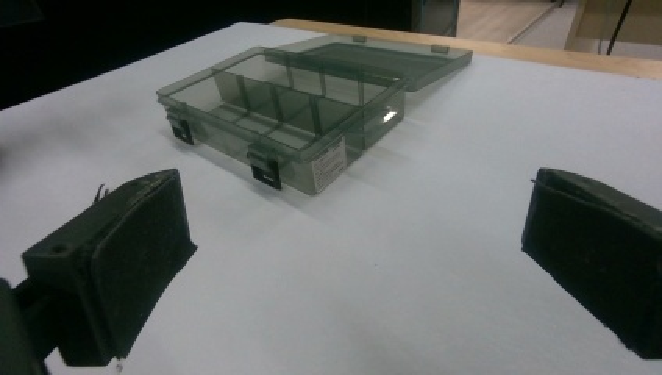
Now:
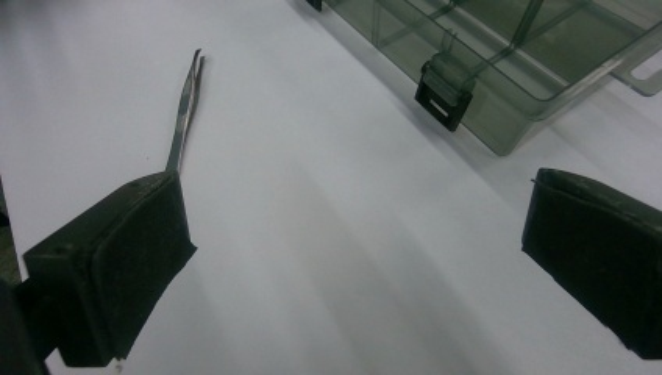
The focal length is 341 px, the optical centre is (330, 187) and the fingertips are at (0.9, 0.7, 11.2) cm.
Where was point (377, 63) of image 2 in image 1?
[231, 165]
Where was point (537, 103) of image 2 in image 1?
[303, 152]
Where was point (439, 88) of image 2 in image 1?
[260, 164]
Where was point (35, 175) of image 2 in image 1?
out of view
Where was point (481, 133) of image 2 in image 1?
[298, 186]
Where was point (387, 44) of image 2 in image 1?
[238, 153]
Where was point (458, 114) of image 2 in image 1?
[275, 176]
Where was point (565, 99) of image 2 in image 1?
[321, 146]
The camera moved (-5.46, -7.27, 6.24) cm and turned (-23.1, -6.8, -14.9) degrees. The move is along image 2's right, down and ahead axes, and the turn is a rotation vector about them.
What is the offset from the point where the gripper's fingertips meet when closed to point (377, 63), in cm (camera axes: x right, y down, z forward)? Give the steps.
Same point in image 1: (231, 165)
Lens distortion: small
Corrected for the turn = (231, 165) rotated by (23.1, 6.8, 14.9) degrees = (293, -4)
Disparity in x = 293 - 377 = -84 px
Pixels from centre = 293 - 330 = -37 px
Depth = (focal length · move right - pixels from centre · move ahead) / disparity = (341 · (-5.46) - (-37) · 6.24) / (-84) = (-1861.86 - (-230.88)) / (-84) = -1630.98 / (-84) = 19.4 cm
Right of the camera = (x - centre x) · depth / focal length = (377 - 330) · 19.4 / 341 = 2.7 cm
Down from the camera = (y - centre y) · depth / focal length = (63 - 187) · 19.4 / 341 = -7.1 cm
Offset = (right, down, depth) - fingertips = (2.7, -7.1, 19.4) - (0.9, 0.7, 11.2) = (1.8, -7.8, 8.2) cm
Between the fingers? no
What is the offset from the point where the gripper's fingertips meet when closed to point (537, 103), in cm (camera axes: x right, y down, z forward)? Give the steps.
Same point in image 1: (303, 152)
Lens distortion: small
Corrected for the turn = (303, 152) rotated by (23.1, 6.8, 14.9) degrees = (374, -1)
Disparity in x = 374 - 537 = -163 px
Pixels from centre = 374 - 330 = 44 px
Depth = (focal length · move right - pixels from centre · move ahead) / disparity = (341 · (-5.46) - 44 · 6.24) / (-163) = (-1861.86 - 274.56) / (-163) = -2136.42 / (-163) = 13.1 cm
Right of the camera ≈ 8.1 cm
Down from the camera ≈ -3.2 cm
Offset = (right, down, depth) - fingertips = (8.1, -3.2, 13.1) - (0.9, 0.7, 11.2) = (7.2, -3.9, 1.9) cm
Between the fingers? no
